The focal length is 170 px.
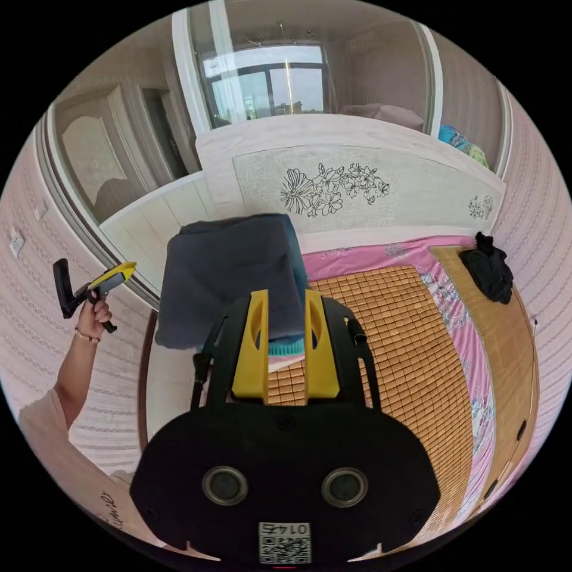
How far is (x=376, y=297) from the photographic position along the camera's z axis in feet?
1.88

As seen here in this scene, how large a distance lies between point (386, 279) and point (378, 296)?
0.331 ft

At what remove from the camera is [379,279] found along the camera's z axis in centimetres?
61.5

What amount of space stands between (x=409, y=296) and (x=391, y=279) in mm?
101

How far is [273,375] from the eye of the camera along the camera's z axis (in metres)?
0.47

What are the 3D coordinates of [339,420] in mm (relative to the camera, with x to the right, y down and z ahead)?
(18, 42, 44)

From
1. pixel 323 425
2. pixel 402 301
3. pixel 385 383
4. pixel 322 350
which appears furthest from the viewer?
pixel 402 301

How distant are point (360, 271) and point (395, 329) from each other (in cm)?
26.7

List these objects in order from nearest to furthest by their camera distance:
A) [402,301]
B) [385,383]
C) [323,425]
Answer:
[323,425] → [385,383] → [402,301]

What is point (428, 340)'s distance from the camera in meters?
0.46

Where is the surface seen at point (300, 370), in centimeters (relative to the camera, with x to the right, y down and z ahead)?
(4.2, 23.6, 47.0)

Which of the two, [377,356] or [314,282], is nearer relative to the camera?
[377,356]

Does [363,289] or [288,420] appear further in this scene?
[363,289]

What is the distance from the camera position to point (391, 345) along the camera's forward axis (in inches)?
18.65

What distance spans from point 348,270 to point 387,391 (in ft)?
1.52

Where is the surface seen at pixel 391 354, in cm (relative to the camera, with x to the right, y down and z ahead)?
(34.2, 20.0, 45.9)

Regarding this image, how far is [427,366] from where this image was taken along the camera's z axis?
41.3cm

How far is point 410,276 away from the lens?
0.61 m

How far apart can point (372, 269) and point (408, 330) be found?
0.28 m

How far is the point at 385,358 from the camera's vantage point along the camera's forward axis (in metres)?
0.45

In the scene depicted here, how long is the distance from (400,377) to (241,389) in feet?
1.86

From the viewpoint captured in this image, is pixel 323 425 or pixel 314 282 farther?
pixel 314 282

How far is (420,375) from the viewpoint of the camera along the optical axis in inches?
15.84
